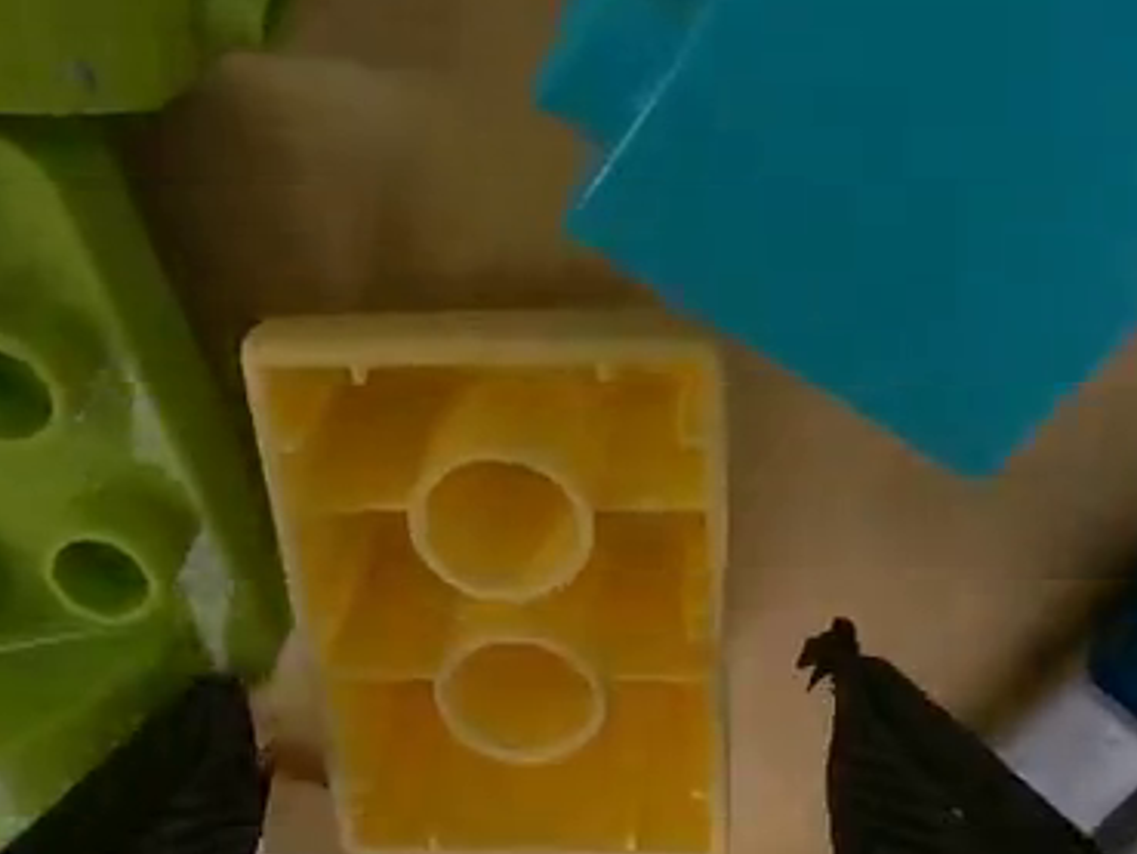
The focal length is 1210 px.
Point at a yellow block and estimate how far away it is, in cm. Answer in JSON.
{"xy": [679, 692], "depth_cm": 9.5}
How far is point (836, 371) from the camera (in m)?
0.068
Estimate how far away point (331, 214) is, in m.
0.101
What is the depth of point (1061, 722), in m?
0.105
